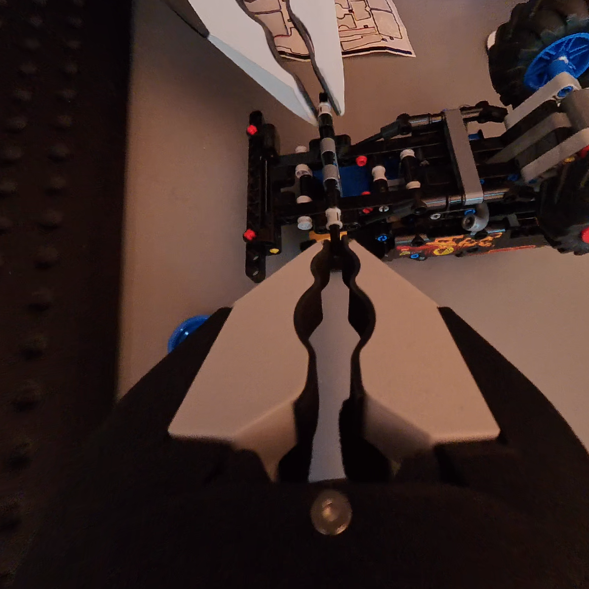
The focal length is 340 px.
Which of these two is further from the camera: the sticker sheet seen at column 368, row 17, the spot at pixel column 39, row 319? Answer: The sticker sheet seen at column 368, row 17
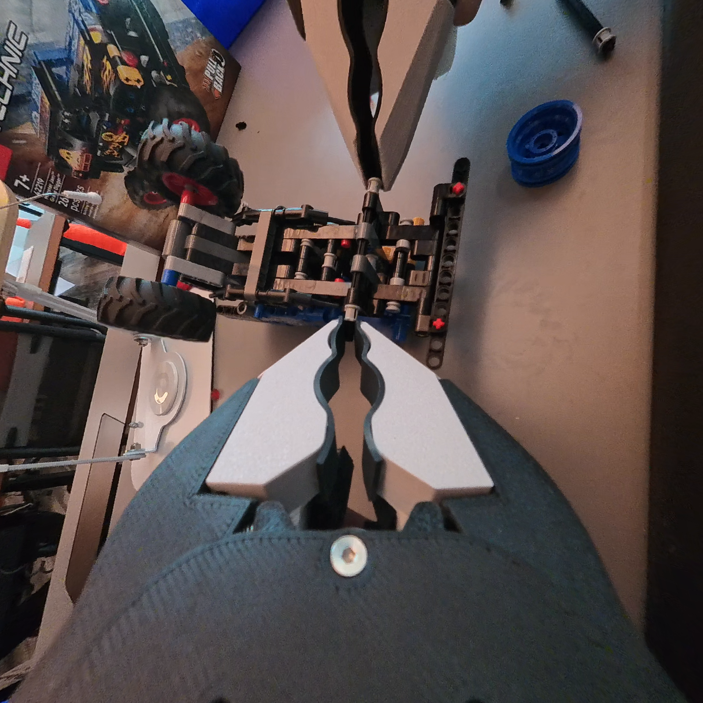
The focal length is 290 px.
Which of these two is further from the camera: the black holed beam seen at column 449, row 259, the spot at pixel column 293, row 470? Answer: The black holed beam seen at column 449, row 259
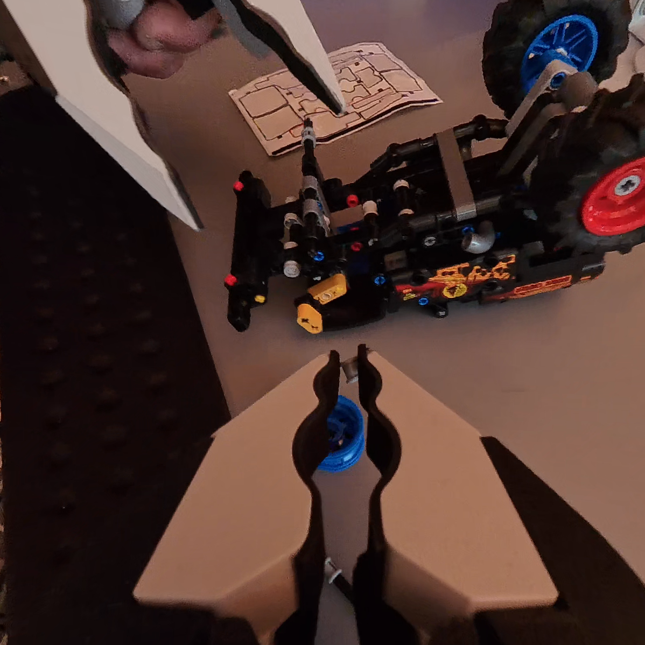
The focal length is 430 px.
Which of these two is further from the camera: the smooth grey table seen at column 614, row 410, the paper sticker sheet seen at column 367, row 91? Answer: The paper sticker sheet
